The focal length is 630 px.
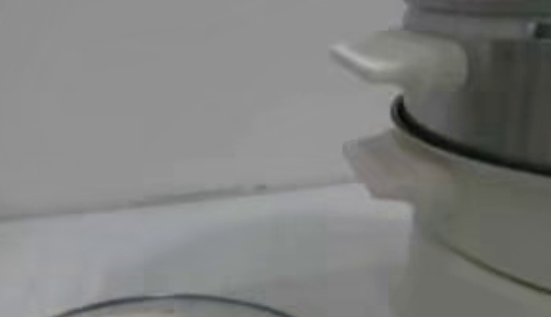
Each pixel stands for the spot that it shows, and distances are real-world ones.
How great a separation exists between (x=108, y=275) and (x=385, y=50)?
0.332 meters

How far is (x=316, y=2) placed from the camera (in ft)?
2.162

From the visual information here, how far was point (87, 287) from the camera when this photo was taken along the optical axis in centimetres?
52.3

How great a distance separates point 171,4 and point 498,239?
1.458ft

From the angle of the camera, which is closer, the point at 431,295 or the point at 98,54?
the point at 431,295

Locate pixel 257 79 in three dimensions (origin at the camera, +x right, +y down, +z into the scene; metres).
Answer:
(-0.021, -0.082, 0.675)

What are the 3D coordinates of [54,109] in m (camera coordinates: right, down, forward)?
(-0.238, -0.052, 0.661)

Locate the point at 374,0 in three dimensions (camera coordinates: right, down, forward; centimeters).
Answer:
(9.6, -15.7, 66.4)

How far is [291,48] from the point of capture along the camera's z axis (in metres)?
0.670

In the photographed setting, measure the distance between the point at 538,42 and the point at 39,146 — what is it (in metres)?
0.542

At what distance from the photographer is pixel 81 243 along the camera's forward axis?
613mm

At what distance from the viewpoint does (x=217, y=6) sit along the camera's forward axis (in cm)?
65.0

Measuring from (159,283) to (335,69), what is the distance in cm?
30.0

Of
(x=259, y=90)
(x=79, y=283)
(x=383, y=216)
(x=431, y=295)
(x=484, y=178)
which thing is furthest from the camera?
(x=259, y=90)

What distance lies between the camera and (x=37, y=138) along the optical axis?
0.668 metres

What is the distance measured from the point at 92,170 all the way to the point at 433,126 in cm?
45.2

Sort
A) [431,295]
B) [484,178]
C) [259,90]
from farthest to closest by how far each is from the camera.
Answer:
[259,90] → [431,295] → [484,178]

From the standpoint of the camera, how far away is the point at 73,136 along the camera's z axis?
67.3cm

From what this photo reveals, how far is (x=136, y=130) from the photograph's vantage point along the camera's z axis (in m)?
0.678

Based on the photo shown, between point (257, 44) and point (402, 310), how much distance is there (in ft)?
1.123

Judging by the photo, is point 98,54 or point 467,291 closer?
point 467,291

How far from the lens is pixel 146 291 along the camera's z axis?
0.506m
